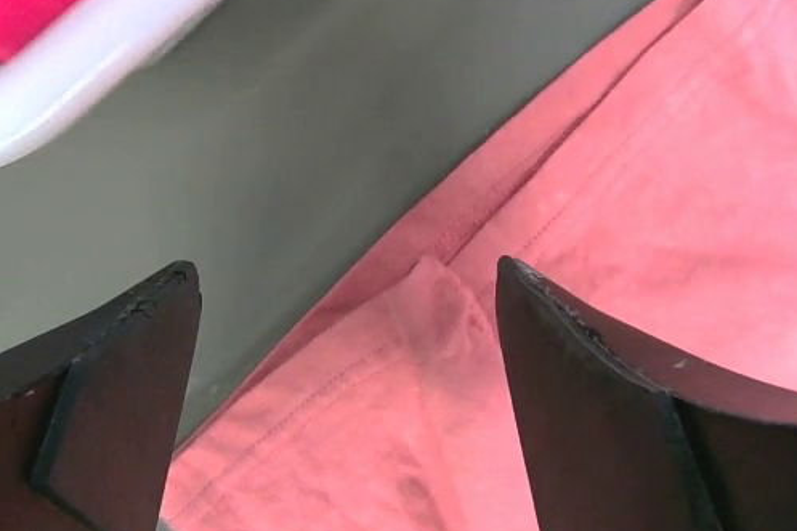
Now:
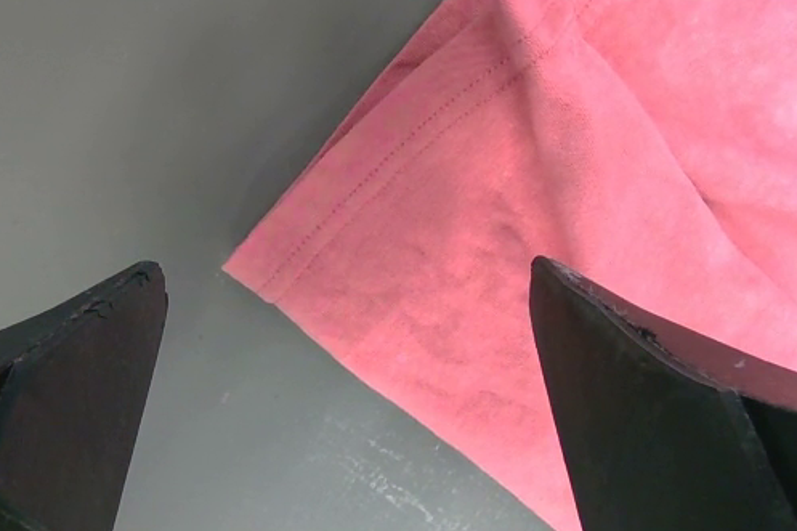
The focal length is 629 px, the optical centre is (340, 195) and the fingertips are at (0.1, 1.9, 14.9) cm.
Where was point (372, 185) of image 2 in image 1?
[282, 432]
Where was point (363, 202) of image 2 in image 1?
[271, 448]
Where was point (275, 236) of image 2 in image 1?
[182, 477]
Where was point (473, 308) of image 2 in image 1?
out of view
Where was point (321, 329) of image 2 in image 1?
out of view
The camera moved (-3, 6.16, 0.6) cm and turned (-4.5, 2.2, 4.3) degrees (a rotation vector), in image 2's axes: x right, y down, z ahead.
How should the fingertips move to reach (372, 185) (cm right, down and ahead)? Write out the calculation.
Match in image 1: (282, 432)
Lens distortion: small
Without the rotation = (282, 432) rotated by (4.5, -2.2, -4.3) degrees = (275, 382)
Disparity in y = 382 − 185 = 197 px
Pixels from centre = 382 − 195 = 187 px
Depth = (focal length × move down − pixels from centre × move ahead) / disparity = (629 × 6.16 − 187 × 0.6) / 197 = (3874.64 − 112.2) / 197 = 3762.44 / 197 = 19.1 cm
Right of the camera = (x − centre x) × depth / focal length = (372 − 340) × 19.1 / 629 = 1.0 cm
Down from the camera = (y − centre y) × depth / focal length = (185 − 195) × 19.1 / 629 = -0.3 cm
Offset = (right, down, depth) − fingertips = (1.0, -0.3, 19.1) − (0.1, 1.9, 14.9) = (0.9, -2.2, 4.2) cm
Would closing now pinch that exact spot? no
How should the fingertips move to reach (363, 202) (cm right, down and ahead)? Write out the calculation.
Match in image 1: (271, 448)
Lens distortion: small
Without the rotation = (271, 448) rotated by (4.5, -2.2, -4.3) degrees = (266, 398)
Disparity in y = 398 − 202 = 196 px
Pixels from centre = 398 − 195 = 203 px
Depth = (focal length × move down − pixels from centre × move ahead) / disparity = (629 × 6.16 − 203 × 0.6) / 196 = (3874.64 − 121.8) / 196 = 3752.84 / 196 = 19.1 cm
Right of the camera = (x − centre x) × depth / focal length = (363 − 340) × 19.1 / 629 = 0.7 cm
Down from the camera = (y − centre y) × depth / focal length = (202 − 195) × 19.1 / 629 = 0.2 cm
Offset = (right, down, depth) − fingertips = (0.7, 0.2, 19.1) − (0.1, 1.9, 14.9) = (0.6, -1.7, 4.2) cm
Would closing now pinch that exact spot? no
